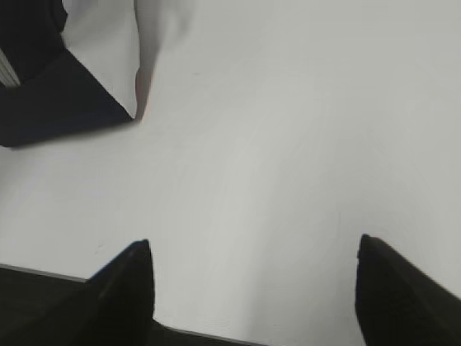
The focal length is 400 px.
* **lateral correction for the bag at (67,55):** left
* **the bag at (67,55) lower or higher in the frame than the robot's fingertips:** higher
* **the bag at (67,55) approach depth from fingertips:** 25.9 cm
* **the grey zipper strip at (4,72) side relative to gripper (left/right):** left
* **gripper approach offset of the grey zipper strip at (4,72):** 22.4 cm
